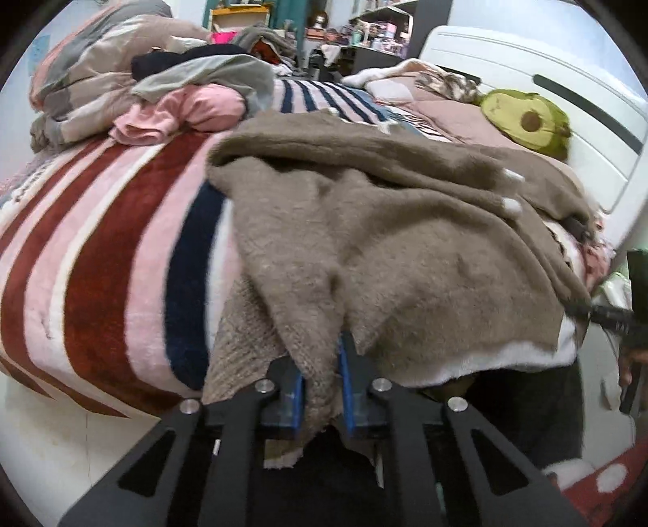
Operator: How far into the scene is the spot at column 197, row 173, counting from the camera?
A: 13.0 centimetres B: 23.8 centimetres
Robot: B: 23.8 centimetres
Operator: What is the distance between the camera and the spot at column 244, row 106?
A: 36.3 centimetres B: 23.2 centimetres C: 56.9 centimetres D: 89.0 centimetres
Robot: A: 36.3 centimetres
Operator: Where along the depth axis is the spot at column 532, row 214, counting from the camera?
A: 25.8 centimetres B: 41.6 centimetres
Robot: A: 25.8 centimetres
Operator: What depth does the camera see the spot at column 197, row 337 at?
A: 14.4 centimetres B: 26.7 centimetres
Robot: A: 14.4 centimetres
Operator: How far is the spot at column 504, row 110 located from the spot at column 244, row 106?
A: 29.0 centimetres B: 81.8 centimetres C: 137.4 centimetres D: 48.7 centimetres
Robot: B: 81.8 centimetres
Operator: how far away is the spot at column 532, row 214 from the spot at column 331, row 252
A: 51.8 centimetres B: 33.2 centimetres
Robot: B: 33.2 centimetres
